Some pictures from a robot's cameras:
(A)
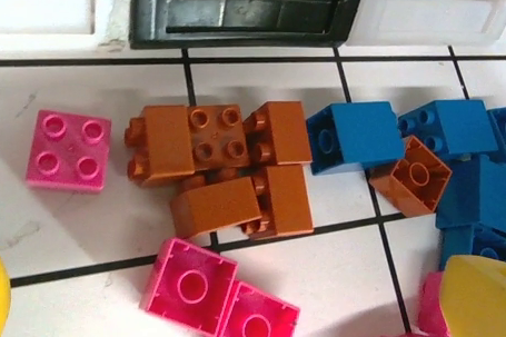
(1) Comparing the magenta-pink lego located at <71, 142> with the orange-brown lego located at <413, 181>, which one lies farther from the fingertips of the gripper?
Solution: the orange-brown lego
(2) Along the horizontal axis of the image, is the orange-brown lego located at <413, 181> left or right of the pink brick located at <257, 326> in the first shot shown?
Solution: right
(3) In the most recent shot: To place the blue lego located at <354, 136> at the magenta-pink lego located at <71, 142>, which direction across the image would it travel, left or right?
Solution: left
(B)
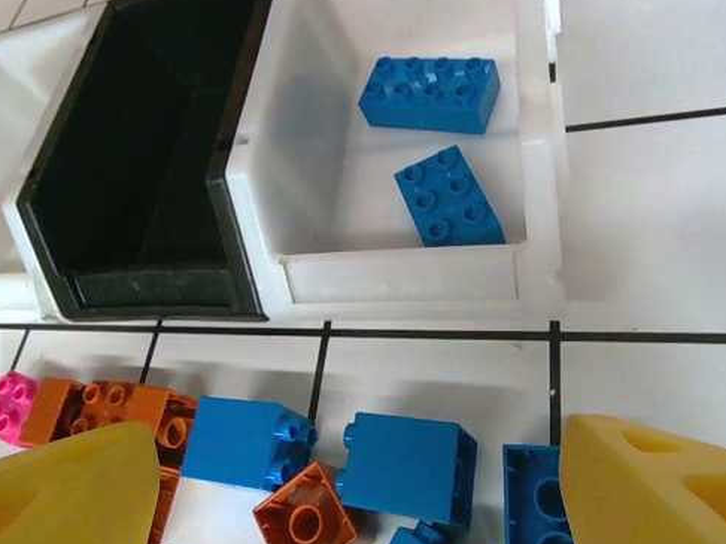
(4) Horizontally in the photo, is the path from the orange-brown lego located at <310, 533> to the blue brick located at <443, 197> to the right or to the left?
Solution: right
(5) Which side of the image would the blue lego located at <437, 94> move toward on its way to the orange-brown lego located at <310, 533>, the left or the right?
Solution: left
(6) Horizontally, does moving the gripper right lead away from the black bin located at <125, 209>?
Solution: yep
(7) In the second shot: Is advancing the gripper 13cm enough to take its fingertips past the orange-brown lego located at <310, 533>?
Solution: yep
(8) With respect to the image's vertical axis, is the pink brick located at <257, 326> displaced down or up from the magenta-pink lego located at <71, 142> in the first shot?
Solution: down
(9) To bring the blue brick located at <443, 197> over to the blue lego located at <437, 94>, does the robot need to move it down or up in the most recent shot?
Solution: up
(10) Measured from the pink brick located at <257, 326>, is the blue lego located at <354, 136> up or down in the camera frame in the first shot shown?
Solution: up
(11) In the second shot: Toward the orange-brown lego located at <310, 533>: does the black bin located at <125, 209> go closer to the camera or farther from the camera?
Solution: closer
